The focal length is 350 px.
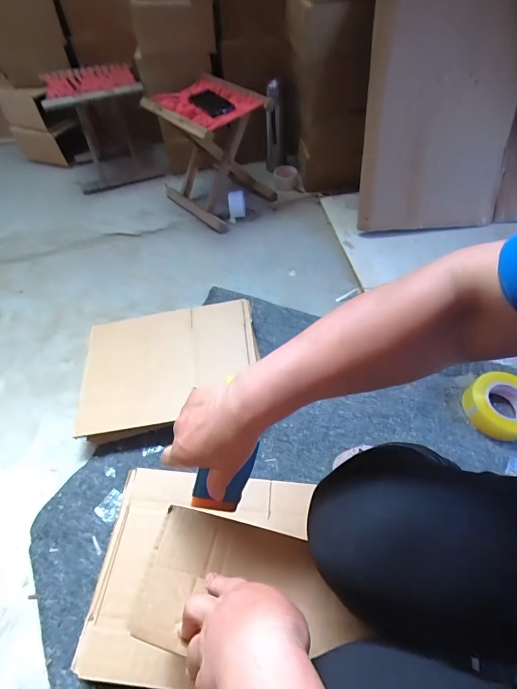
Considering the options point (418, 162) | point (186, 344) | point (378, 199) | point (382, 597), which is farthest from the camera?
point (378, 199)

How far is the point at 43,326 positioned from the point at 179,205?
0.644 meters

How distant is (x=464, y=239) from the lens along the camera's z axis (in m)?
1.082

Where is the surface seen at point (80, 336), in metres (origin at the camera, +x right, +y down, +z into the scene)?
(-0.481, -0.021, 0.953)

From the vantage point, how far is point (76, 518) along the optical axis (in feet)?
2.111

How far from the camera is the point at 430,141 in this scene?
3.123 ft

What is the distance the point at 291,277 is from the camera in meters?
1.015

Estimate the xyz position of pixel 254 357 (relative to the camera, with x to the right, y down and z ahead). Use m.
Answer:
(-0.009, 0.030, 0.795)

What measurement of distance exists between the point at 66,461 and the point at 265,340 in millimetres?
513

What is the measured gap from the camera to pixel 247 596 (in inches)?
11.14

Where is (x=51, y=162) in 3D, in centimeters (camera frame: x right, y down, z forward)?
(-87.6, -77.2, 149.8)

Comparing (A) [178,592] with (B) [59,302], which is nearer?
(A) [178,592]

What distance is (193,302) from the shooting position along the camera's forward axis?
1.018 meters

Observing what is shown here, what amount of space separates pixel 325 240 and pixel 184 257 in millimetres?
443

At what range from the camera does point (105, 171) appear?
144.0cm

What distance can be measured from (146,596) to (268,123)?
4.353 ft

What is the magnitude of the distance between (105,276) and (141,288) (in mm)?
142

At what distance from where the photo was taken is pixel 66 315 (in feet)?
3.290

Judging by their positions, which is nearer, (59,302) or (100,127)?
(59,302)

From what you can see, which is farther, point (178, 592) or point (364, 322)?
point (178, 592)

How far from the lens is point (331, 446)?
0.712m

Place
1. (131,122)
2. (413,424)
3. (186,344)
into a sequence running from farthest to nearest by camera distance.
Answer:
(131,122), (186,344), (413,424)

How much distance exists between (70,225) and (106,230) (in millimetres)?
139
